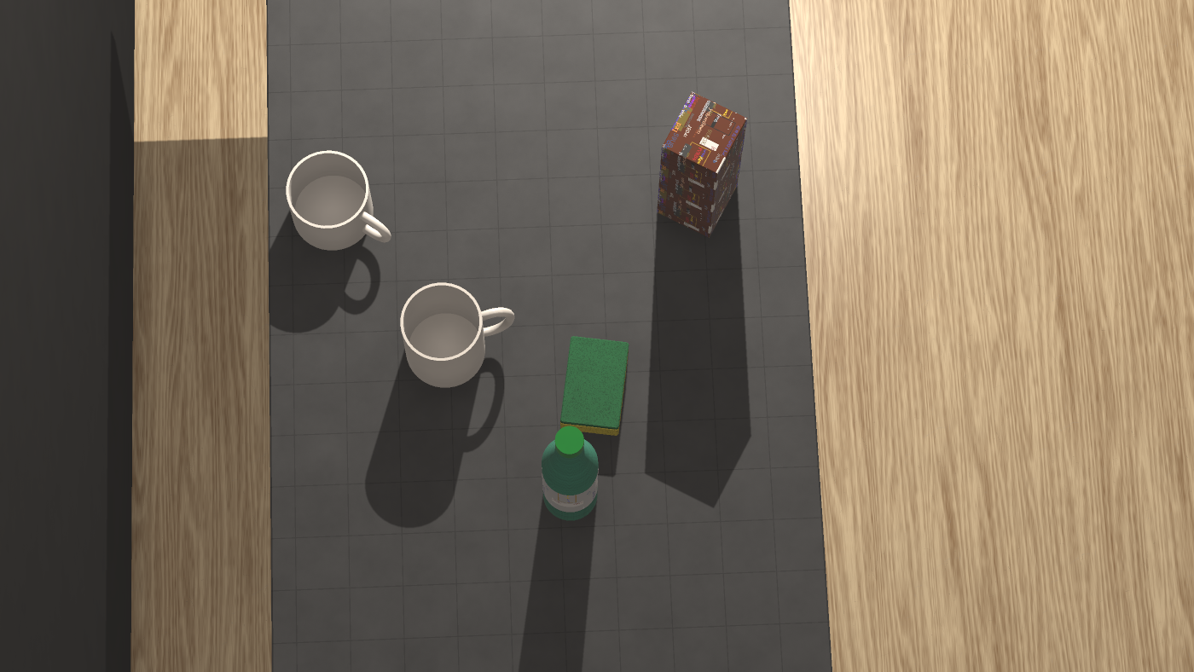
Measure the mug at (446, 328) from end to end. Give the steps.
Actual span ~ 10.6 cm
Opposite edges: (414, 374), (471, 296)
Apparent span = sqrt((471 - 414)**2 + (374 - 296)**2) = 97 px
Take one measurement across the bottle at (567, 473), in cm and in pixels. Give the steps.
Actual span ~ 5.7 cm
Opposite edges: (542, 473), (597, 473)
Apparent span = 597 - 542 = 55 px
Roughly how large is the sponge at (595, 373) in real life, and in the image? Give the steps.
Actual span ~ 10.6 cm
Opposite edges: (588, 431), (600, 339)
Apparent span = sqrt((600 - 588)**2 + (431 - 339)**2) = 93 px
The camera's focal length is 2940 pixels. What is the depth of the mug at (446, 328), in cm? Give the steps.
Distance = focal length * actual span / apparent span = 2940 * 10.6 / 97 = 321.3 cm
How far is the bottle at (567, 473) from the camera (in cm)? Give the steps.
Distance = focal length * actual span / apparent span = 2940 * 5.7 / 55 = 304.7 cm
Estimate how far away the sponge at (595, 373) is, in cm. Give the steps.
Distance = focal length * actual span / apparent span = 2940 * 10.6 / 93 = 335.1 cm
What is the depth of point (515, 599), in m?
3.214
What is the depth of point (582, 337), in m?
3.269
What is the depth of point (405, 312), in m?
3.206
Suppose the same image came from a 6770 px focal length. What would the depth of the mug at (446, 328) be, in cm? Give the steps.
Distance = focal length * actual span / apparent span = 6770 * 10.6 / 97 = 739.8 cm
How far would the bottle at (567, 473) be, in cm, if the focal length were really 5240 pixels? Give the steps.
Distance = focal length * actual span / apparent span = 5240 * 5.7 / 55 = 543.1 cm
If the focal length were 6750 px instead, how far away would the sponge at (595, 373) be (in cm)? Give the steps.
Distance = focal length * actual span / apparent span = 6750 * 10.6 / 93 = 769.4 cm
